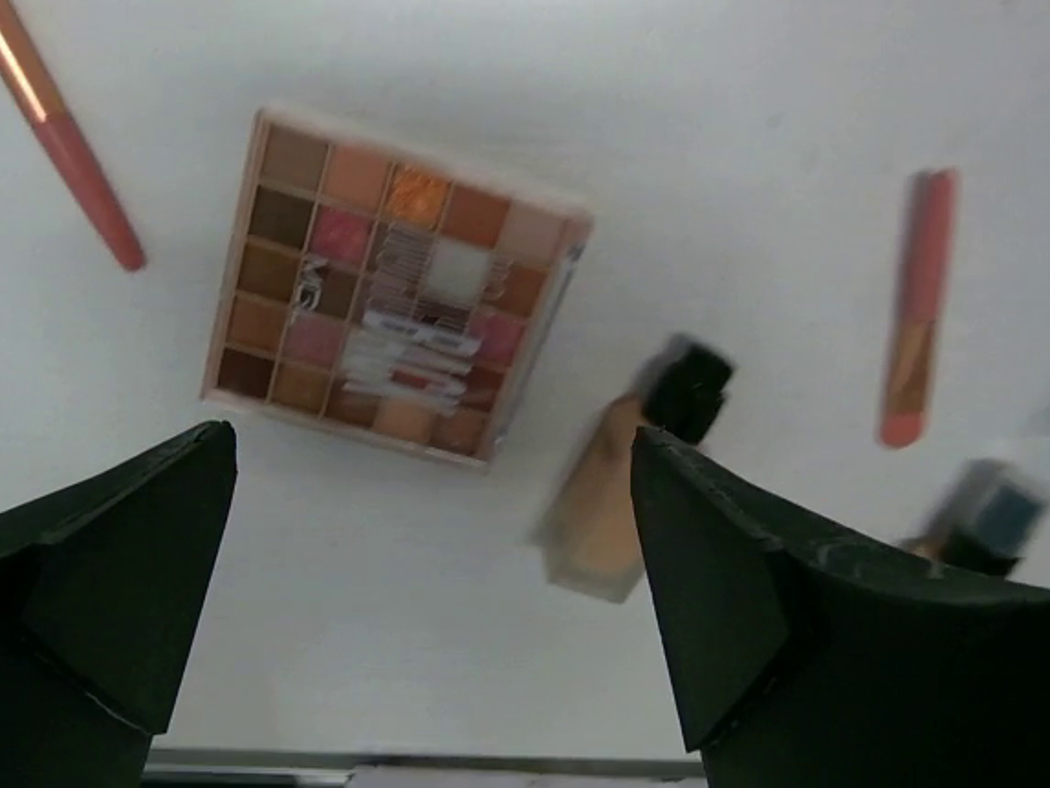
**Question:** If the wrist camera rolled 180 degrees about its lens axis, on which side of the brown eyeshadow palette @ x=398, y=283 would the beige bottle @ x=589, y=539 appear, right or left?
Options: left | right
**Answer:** left

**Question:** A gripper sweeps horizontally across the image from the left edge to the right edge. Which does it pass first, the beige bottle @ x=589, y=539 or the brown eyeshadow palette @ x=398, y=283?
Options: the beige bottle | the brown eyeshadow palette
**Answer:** the brown eyeshadow palette

